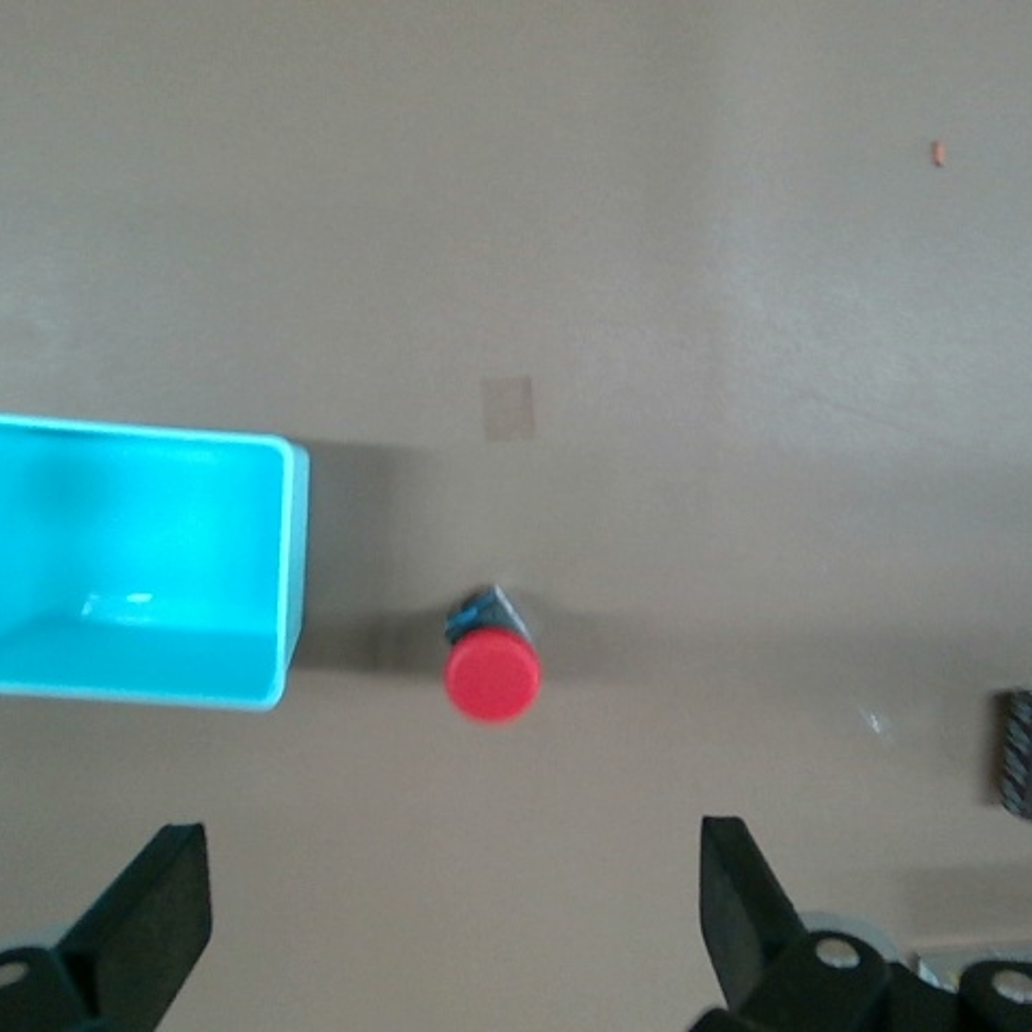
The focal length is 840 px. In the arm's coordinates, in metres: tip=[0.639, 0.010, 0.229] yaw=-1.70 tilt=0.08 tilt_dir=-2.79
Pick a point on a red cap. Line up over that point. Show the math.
Red cap: pixel (493, 676)
Going straight down, the gripper lands at: (471, 575)
Gap right in the picture ≈ 0.008 m
Gap up in the picture ≈ -0.021 m
Picture right, in the arm's axes = (cos(yaw), sin(yaw)) = (cos(-1.70), sin(-1.70)) = (-0.129, -0.992)
Picture up, in the arm's axes = (-sin(yaw), cos(yaw)) = (0.992, -0.129)
Move = gap right * picture right + gap up * picture up = 0.008 * (-0.129, -0.992) + (-0.021) * (0.992, -0.129) = (-0.022, -0.005) m
New position = tip + move = (0.639, 0.010) + (-0.022, -0.005) = (0.617, 0.005) m
Distance to move = sqrt((-0.022)^2 + (-0.005)^2) = 0.023 m
Already lined up (within 0.02 m)? 0.023 >= 0.02, so no
